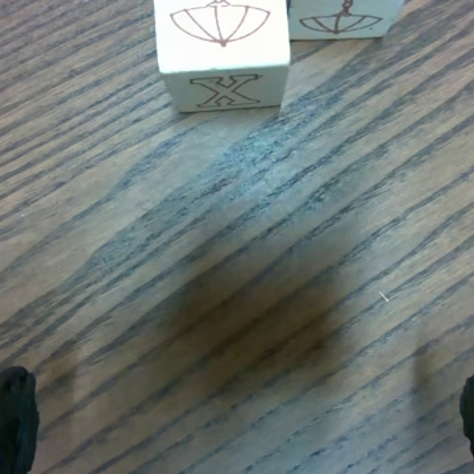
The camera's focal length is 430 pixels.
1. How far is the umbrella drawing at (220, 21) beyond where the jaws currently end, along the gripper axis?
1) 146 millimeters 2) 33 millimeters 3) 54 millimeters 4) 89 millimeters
2)
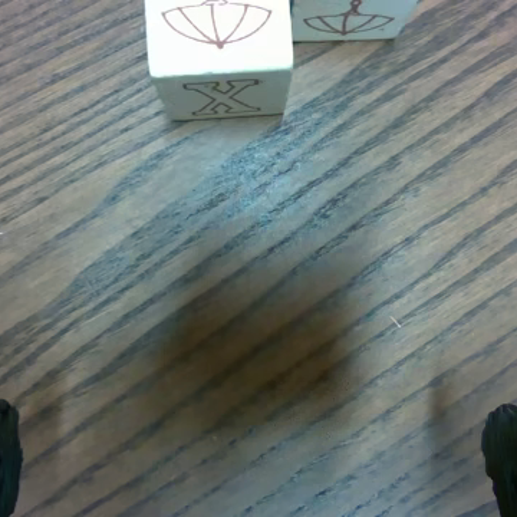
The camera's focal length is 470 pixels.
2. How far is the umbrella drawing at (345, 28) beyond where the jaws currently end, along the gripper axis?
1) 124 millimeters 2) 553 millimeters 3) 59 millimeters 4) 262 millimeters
3)
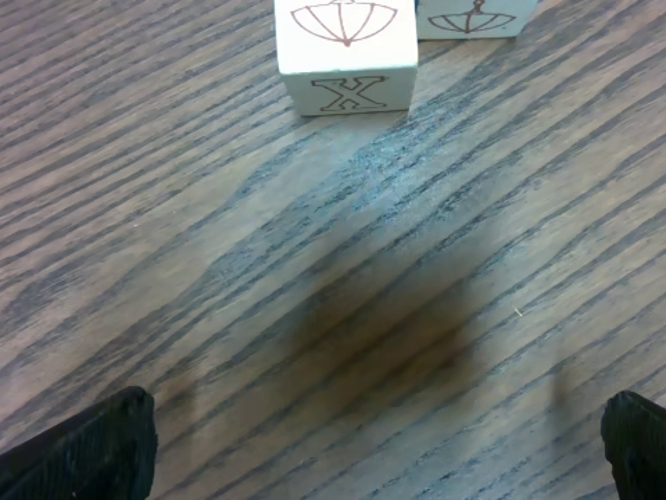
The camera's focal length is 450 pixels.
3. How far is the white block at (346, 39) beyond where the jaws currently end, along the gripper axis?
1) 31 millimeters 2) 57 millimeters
1)
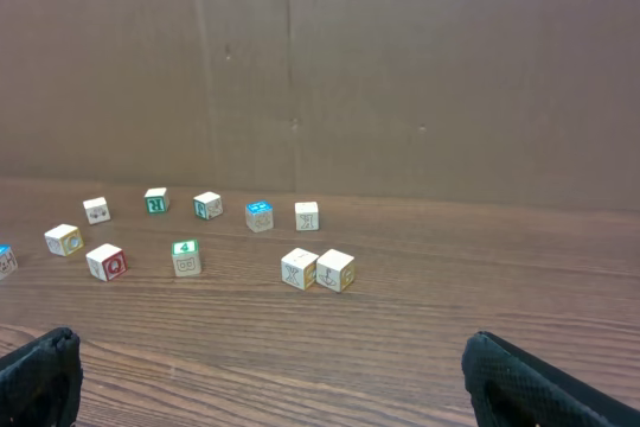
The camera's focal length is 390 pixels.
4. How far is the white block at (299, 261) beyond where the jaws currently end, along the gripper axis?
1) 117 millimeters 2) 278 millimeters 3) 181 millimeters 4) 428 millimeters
2)
